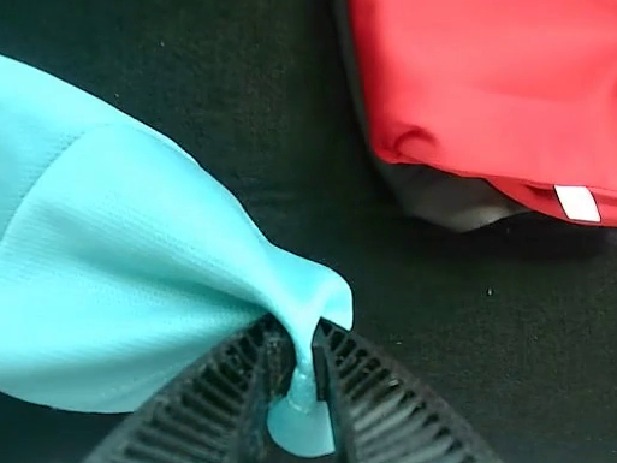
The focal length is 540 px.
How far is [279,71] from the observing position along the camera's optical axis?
25.7cm

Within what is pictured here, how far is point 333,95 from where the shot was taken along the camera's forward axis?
260mm

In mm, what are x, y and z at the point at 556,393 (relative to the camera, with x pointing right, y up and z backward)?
(121, -79, -265)

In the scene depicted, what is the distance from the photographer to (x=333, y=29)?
263 mm

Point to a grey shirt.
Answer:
(446, 200)

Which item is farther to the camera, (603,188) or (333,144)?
(333,144)

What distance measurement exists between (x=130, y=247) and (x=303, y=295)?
0.044 meters

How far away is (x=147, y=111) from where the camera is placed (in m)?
0.245

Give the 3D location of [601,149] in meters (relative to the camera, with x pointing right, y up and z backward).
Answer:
(0.110, 0.031, -0.204)

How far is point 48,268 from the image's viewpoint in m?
0.142

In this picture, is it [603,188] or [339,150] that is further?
[339,150]

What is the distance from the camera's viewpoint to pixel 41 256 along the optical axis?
0.140 metres

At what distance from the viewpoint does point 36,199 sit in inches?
5.38

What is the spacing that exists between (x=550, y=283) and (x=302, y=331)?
0.613ft

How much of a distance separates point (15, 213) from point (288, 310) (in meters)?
0.073

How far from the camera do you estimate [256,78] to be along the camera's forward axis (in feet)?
0.835

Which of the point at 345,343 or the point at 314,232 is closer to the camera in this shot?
the point at 345,343

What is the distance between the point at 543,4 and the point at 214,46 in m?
0.140
